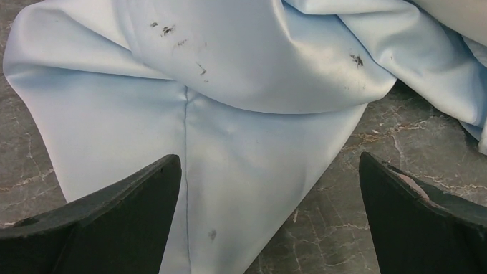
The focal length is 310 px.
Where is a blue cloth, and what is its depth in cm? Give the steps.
Position in the image: (237, 94)
Edge pixels: (57, 175), (416, 6)
Apparent size = sqrt((416 - 57)**2 + (175 - 6)**2) = 397 px
Physical size ~ 22.1 cm
Distance = focal length * physical size / apparent size = 310 * 22.1 / 397 = 17.3 cm
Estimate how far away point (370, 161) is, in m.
0.13
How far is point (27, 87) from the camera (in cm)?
19.7
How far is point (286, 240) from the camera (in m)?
0.18
